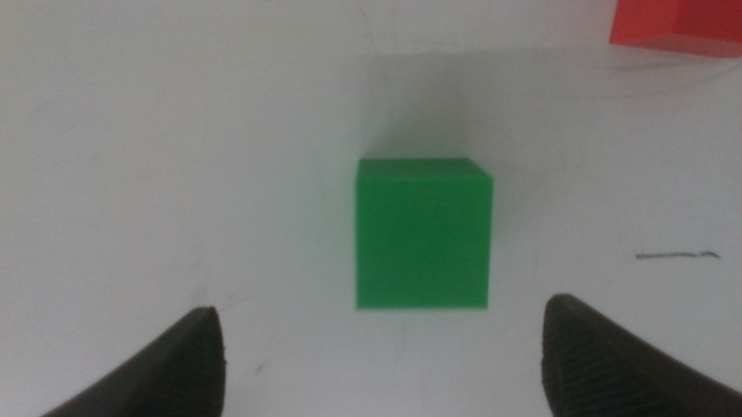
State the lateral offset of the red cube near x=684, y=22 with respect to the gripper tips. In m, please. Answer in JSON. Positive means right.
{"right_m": 0.102}
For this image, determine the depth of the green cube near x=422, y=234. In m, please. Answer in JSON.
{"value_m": 0.185}
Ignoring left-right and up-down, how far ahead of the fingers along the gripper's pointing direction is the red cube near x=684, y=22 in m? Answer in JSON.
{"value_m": 0.087}
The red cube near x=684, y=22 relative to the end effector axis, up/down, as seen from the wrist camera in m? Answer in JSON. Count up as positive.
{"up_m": 0.067}
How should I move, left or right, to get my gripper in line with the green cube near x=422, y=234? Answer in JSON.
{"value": "right"}
